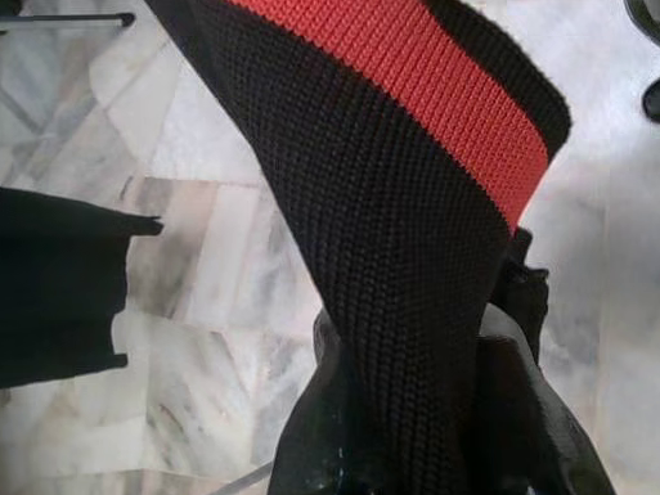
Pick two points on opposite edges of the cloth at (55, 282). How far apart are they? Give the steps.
Real size ≈ 31.4 cm
Opposite edges: (55, 198), (55, 378)
Apparent size = 378 − 198 = 180 px
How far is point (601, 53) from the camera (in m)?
0.739
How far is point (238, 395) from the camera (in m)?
1.038
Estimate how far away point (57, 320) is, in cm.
87.9
